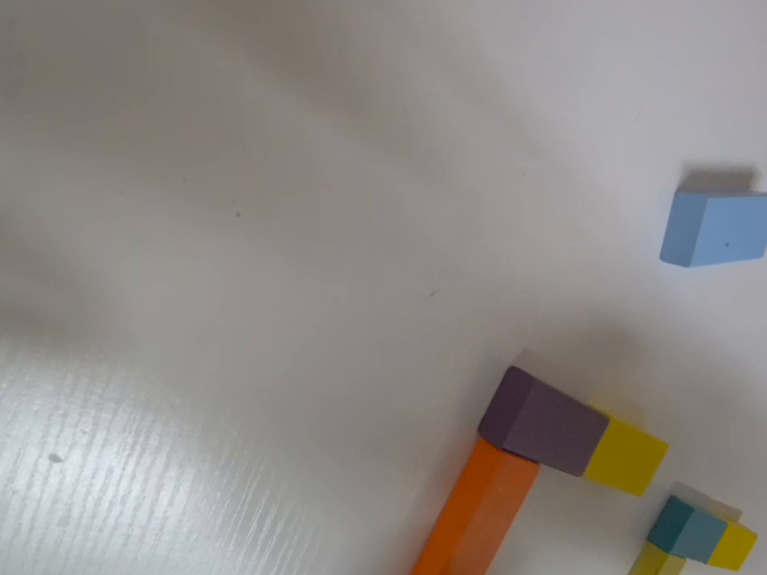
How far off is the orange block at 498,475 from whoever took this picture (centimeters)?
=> Around 21.6 cm.
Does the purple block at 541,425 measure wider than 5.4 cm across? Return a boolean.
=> false
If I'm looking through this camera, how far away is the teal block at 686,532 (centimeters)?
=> Maybe 32.2 cm.
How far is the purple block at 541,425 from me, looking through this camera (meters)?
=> 0.218 m.
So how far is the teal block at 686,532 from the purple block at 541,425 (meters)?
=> Just about 0.174 m.
